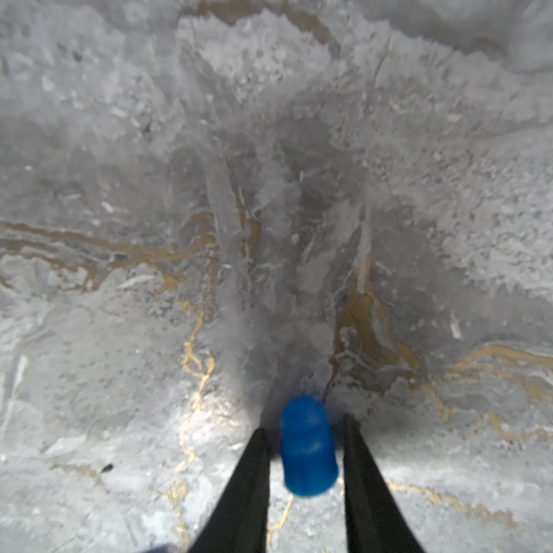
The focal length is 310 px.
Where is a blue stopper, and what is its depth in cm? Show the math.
Location: (308, 449)
Endpoints: (280, 449), (334, 442)
Size in pixels = √((334 - 280)² + (449 - 442)²) = 54 px
True size ≈ 1.5 cm
Distance = focal length · true size / size in pixels = 310 · 1.5 / 54 = 8.6 cm
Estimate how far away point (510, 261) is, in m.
0.085
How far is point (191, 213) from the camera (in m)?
0.084
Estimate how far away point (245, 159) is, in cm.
8.2
